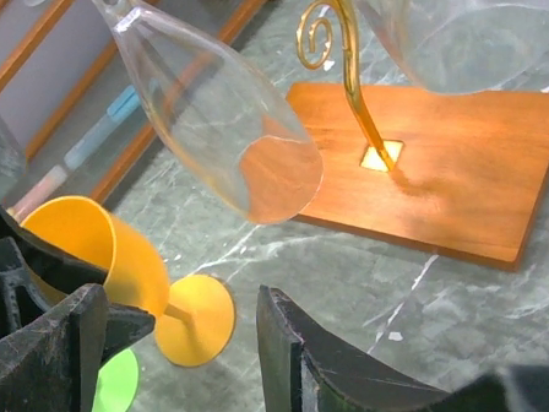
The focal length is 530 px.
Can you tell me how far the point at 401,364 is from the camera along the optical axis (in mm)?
347

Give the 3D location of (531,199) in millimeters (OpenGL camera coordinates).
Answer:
(153, 3, -343)

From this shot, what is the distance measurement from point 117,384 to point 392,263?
247 millimetres

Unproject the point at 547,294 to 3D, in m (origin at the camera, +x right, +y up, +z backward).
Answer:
(0.158, -0.053, -0.333)

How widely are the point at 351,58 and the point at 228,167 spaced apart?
0.15 metres

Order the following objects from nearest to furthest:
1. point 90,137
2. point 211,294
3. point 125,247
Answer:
point 125,247 → point 211,294 → point 90,137

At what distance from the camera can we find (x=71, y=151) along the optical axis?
0.58 m

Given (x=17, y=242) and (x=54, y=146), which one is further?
(x=54, y=146)

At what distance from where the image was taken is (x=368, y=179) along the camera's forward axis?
401 mm

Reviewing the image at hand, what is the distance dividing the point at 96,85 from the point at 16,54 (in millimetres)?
182

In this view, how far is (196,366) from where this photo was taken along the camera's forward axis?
1.342ft

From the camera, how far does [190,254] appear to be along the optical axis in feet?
1.53

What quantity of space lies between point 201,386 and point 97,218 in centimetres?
16.8

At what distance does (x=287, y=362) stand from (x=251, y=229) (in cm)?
35.5

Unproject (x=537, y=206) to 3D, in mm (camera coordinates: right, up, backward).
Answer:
(159, -1, -349)

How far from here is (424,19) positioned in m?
0.20

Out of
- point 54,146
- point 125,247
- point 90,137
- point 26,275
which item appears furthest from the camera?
point 54,146

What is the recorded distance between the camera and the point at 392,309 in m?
0.37

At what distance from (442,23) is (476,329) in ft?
0.68

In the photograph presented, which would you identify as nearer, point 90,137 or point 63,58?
point 90,137

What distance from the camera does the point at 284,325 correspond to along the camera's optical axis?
107mm

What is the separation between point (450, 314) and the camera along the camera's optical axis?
0.35 m

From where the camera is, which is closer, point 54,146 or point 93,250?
point 93,250
